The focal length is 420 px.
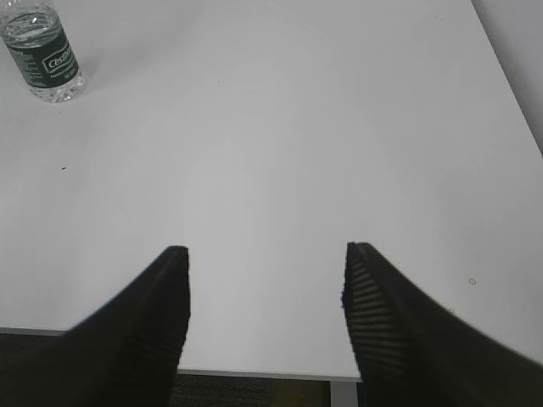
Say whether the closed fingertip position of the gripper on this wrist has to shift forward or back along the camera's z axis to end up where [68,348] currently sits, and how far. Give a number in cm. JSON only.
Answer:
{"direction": "back", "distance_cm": 5.0}

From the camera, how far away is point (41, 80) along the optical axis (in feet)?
1.544

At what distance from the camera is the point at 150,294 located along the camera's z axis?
89 mm

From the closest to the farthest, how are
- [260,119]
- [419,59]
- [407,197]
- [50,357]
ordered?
1. [50,357]
2. [407,197]
3. [260,119]
4. [419,59]

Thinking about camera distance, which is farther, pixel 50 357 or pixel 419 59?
pixel 419 59

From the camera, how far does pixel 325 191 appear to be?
44.8 centimetres

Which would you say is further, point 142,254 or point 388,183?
point 388,183

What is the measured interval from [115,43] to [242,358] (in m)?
0.474

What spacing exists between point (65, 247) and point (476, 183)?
42.9 centimetres

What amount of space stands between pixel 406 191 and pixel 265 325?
0.212 meters

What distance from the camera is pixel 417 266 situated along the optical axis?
396mm

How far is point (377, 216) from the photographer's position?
43.1cm

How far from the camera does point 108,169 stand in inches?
17.98

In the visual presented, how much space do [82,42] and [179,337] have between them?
1.961 feet

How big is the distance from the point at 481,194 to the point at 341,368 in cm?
24.8

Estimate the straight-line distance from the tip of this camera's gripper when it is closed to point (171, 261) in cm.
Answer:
3.0

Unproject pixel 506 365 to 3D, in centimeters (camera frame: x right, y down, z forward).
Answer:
(3.6, 2.8, 6.5)

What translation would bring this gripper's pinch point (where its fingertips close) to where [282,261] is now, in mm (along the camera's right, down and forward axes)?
(9, 44, 273)

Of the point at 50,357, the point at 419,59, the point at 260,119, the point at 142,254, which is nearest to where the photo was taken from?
the point at 50,357

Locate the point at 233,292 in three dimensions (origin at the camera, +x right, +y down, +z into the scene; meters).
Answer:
(-0.035, 0.093, 0.373)

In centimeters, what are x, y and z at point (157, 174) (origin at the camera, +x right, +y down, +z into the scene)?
(-12.6, -1.5, 45.5)

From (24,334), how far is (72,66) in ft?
0.974

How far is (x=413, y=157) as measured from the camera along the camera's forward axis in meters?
0.484

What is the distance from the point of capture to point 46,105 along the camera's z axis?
51.4 centimetres

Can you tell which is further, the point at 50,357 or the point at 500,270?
the point at 500,270

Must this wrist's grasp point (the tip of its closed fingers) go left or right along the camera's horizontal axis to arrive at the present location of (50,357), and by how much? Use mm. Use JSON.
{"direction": "left", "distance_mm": 35}

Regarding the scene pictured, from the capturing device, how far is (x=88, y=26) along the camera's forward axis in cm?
61.9
